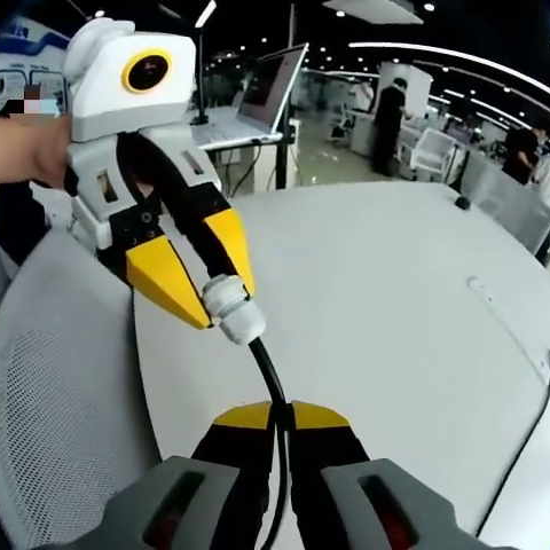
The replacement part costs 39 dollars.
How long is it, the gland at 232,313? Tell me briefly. I'd put the gland at 232,313 at 3.3 centimeters.
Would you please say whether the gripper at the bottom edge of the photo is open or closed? It is closed, with its yellow-tipped jaws pinching a black cable.
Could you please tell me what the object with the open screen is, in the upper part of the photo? It is a laptop computer.
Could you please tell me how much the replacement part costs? 39 dollars.
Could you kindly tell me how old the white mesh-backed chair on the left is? I can't tell from the photo.
